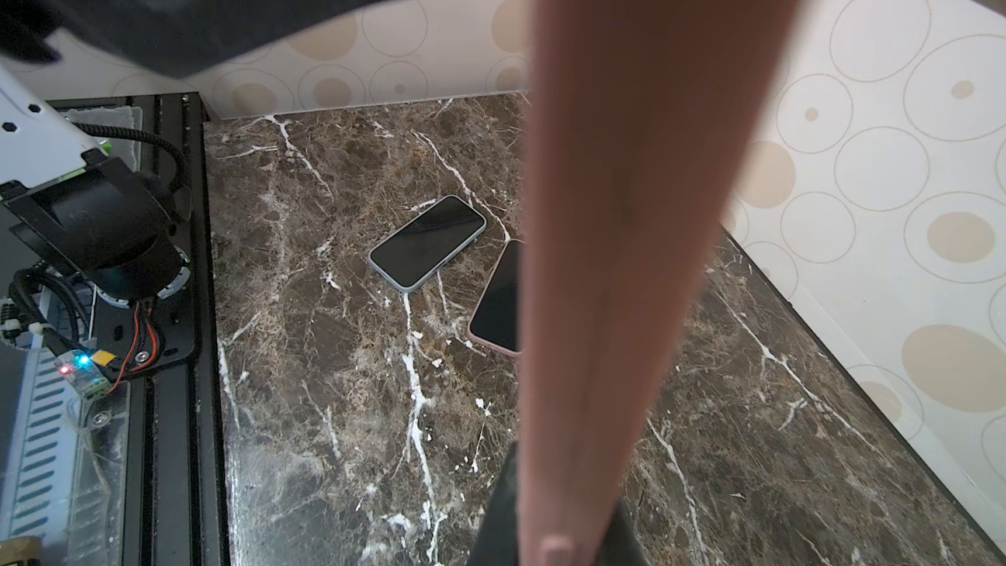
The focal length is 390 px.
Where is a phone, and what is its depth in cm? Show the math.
Pixel: (444, 230)
Edge pixels: (384, 277), (468, 206)
Size in the image = √((468 - 384)² + (277 - 206)²) = 110 px
True size ≈ 14.8 cm
Distance = focal length · true size / size in the image = 390 · 14.8 / 110 = 52.5 cm
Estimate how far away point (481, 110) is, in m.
0.73
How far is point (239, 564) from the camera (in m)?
0.30
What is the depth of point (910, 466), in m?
0.50
